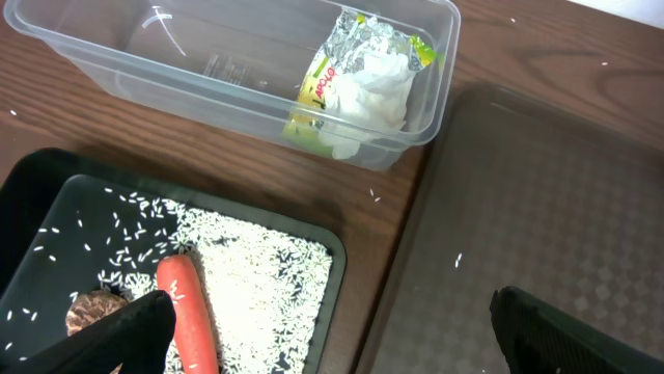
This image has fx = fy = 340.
Operator: find the forward offset of the white tissue from the fingertips along the gripper's axis
1: 9.5 cm
2: 20.9 cm
3: 14.1 cm
4: 6.4 cm
Robot: 2
Operator: Does the black tray near (54, 195) lie closer than 20 cm to the tips of the claw?
1: No
2: Yes
Robot: 1
Operator: Give the lateral move that would center the gripper on the white tissue.
1: left by 2.7 cm
2: right by 2.7 cm
Robot: 2
Operator: In the wrist cam, what up/down offset separates the end effector's pointing axis from the white tissue?
Robot: Up by 1.9 cm
